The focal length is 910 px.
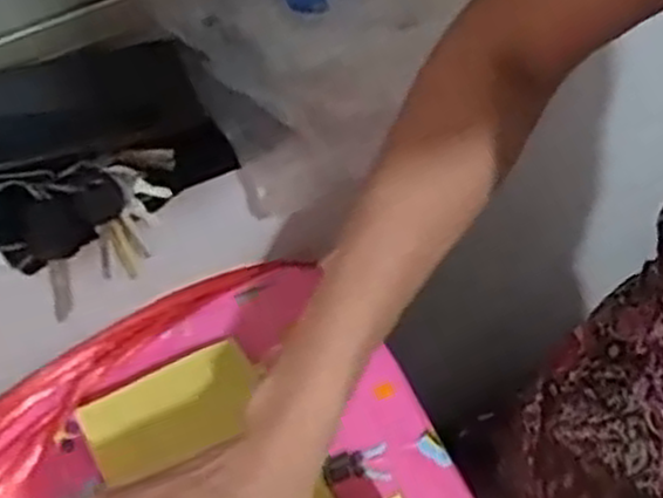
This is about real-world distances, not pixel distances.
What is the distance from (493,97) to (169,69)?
0.987 ft

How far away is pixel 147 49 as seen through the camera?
61.8 centimetres

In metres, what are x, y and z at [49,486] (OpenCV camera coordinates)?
(-0.185, 0.156, 0.638)

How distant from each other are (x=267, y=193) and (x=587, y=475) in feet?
0.830

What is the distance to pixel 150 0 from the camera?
58.8cm

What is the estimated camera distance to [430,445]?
24.78 inches

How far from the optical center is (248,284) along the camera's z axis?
27.24 inches

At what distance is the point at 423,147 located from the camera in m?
0.423

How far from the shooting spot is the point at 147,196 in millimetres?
567

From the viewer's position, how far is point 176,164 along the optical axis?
1.883 ft

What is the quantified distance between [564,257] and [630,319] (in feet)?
1.863

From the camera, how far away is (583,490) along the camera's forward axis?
0.463m

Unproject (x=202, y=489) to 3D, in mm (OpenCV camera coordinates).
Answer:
(-56, 105, 418)

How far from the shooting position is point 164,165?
573mm

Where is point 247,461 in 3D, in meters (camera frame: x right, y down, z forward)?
(-0.037, 0.097, 0.432)
